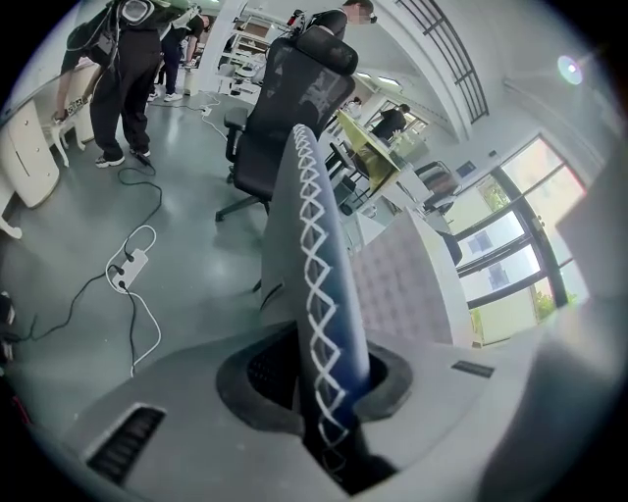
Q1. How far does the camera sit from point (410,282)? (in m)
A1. Roughly 0.470 metres.

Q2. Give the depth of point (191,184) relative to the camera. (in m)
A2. Roughly 0.839 metres from the viewpoint.

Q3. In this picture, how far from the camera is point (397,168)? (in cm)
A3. The camera is 125.2 centimetres from point (397,168).

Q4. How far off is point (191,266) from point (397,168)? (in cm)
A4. The distance is about 184.8 centimetres.

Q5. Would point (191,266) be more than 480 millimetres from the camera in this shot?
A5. yes

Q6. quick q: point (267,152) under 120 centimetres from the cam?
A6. yes

